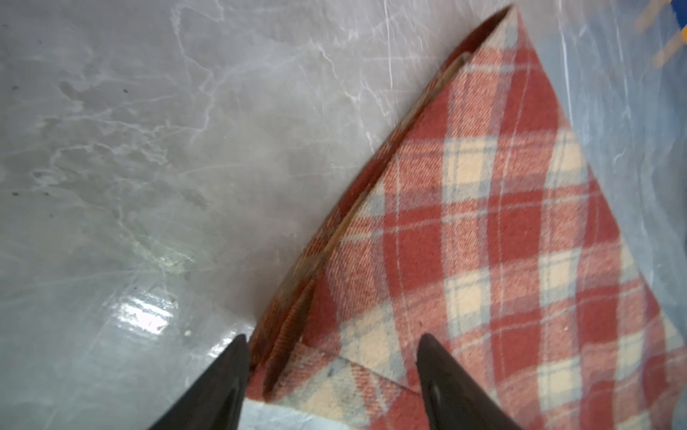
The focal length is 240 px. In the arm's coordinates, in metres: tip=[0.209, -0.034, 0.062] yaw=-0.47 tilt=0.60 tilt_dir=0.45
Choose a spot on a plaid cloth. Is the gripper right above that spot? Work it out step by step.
Plaid cloth: at (468, 244)
Where the gripper would land: (304, 311)
Offset right in the picture ~ 0.119 m
Offset up in the picture ~ 0.029 m
Picture right, in the arm's axes = (cos(yaw), sin(yaw)) = (cos(-0.47), sin(-0.47)) = (0.892, -0.453)
Picture up, in the arm's axes = (-sin(yaw), cos(yaw)) = (0.453, 0.892)
Move = offset right * picture right + offset up * picture up = 0.119 * (0.892, -0.453) + 0.029 * (0.453, 0.892) = (0.119, -0.028) m
New position = tip + move = (0.209, -0.034) + (0.119, -0.028) = (0.328, -0.062) m
Length of the move = sqrt(0.119**2 + (-0.028)**2) = 0.122 m
Lined up (within 0.02 m)? 0.122 >= 0.02, so no
